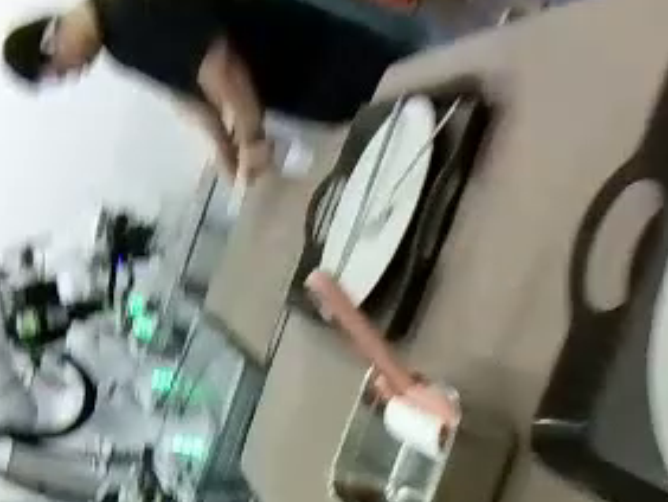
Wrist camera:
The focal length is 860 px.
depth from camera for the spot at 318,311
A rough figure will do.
108 cm
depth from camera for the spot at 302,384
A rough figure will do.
105 cm
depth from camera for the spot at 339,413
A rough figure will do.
89 cm
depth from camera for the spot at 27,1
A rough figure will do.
440 cm
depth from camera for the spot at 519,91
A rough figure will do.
77 cm
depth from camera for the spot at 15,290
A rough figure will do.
110 cm
